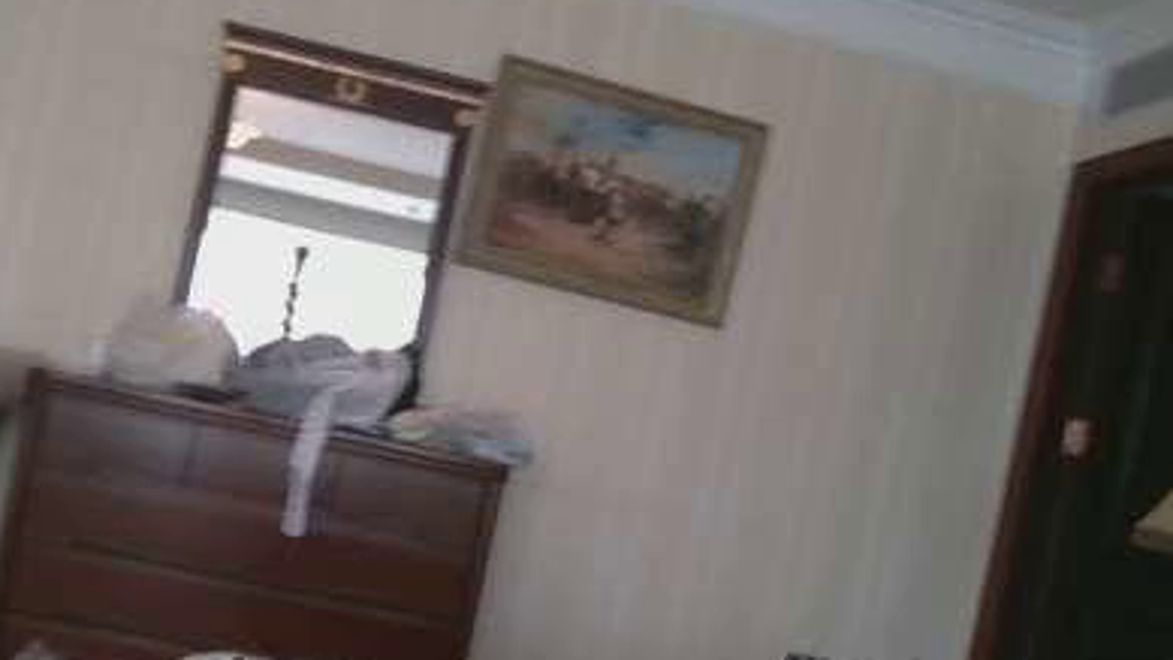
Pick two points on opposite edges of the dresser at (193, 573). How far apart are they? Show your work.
Physical size ≈ 114.4 cm
Opposite edges: (2, 539), (471, 624)
Size in the image = sqrt((471 - 2)^2 + (624 - 539)^2) = 477 px
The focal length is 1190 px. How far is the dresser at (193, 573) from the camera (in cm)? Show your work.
Distance = focal length * physical size / size in the image = 1190 * 114.4 / 477 = 285.4 cm
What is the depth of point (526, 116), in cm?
340.1
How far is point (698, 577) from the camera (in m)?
3.493
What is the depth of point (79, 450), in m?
2.822
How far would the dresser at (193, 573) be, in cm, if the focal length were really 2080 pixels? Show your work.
Distance = focal length * physical size / size in the image = 2080 * 114.4 / 477 = 498.9 cm
